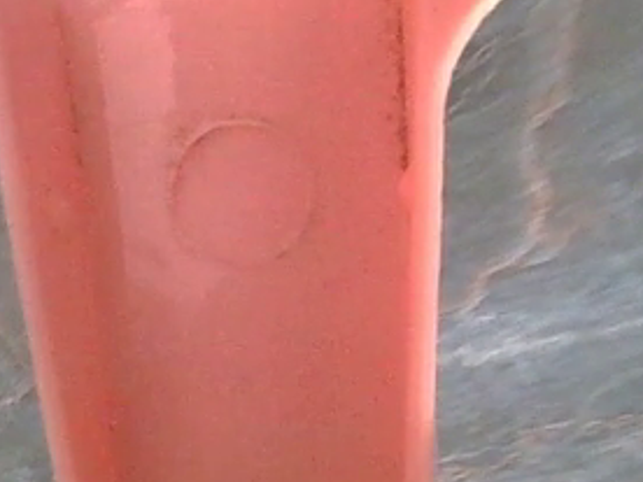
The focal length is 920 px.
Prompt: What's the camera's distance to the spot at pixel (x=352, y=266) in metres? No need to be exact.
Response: It's roughly 0.07 m from the lens.

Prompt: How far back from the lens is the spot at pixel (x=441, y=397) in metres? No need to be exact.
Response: The spot at pixel (x=441, y=397) sits about 0.17 m away.

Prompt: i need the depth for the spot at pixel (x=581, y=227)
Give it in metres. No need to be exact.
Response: The camera is 0.16 m from the spot at pixel (x=581, y=227).

